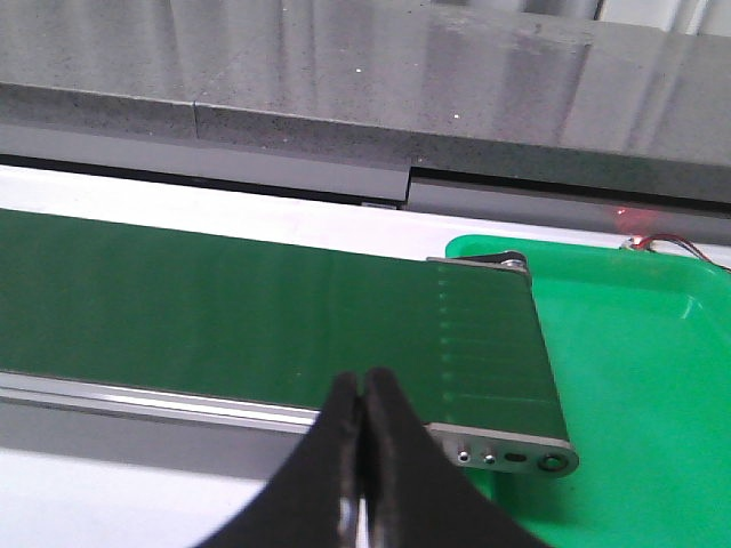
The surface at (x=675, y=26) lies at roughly 103.6 cm from the camera.
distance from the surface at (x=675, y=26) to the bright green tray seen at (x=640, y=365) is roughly 85.2 cm
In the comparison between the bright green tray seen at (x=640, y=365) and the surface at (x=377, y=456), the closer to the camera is the surface at (x=377, y=456).
